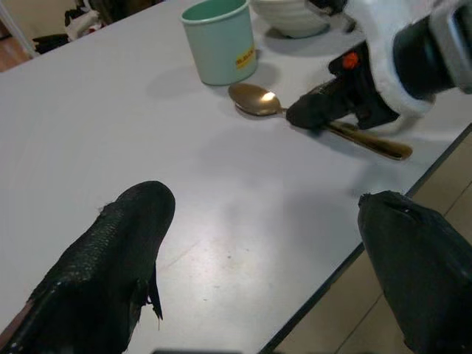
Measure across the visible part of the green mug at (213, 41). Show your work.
Actual size ~ 7.5 cm
Edge pixels: (189, 45), (253, 37)
Size in pixels = sqrt((253 - 189)**2 + (45 - 37)**2) = 64 px
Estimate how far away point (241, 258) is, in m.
0.217
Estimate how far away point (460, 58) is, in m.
0.153
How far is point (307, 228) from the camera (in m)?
0.223
